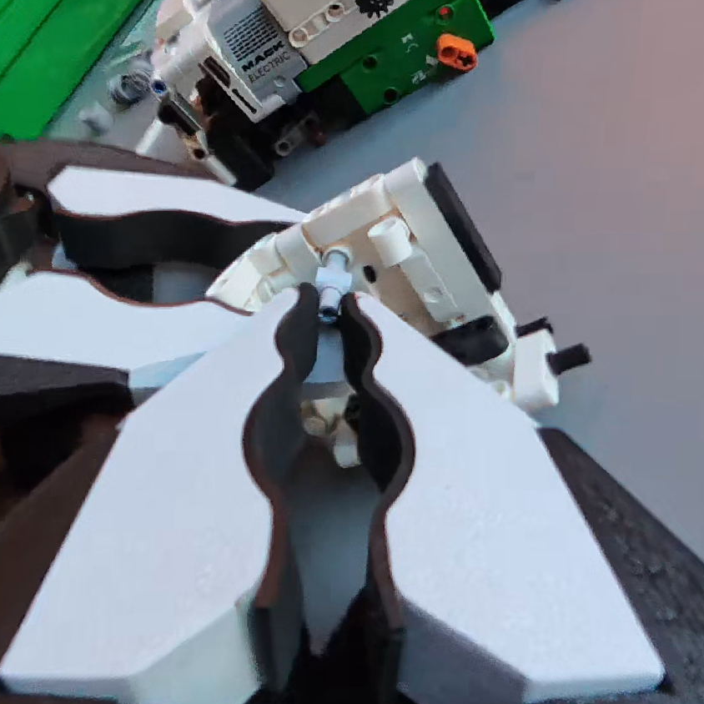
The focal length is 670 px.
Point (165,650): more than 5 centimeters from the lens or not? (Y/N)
Y

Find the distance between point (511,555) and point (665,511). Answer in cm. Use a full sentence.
The distance from point (511,555) to point (665,511) is 7.3 centimeters.

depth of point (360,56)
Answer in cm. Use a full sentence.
Point (360,56) sits 25.8 centimeters from the camera.

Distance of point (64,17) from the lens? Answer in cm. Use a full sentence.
From where the picture was taken, point (64,17) is about 55.9 centimeters away.

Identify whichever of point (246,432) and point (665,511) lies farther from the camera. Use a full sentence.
In this photo, of point (246,432) and point (665,511), the more distant one is point (665,511).

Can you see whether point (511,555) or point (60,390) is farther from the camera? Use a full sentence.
Comparing point (511,555) with point (60,390), the object at greater depth is point (60,390).

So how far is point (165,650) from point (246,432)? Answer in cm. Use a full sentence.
The vector from point (165,650) to point (246,432) has a length of 3.4 centimeters.

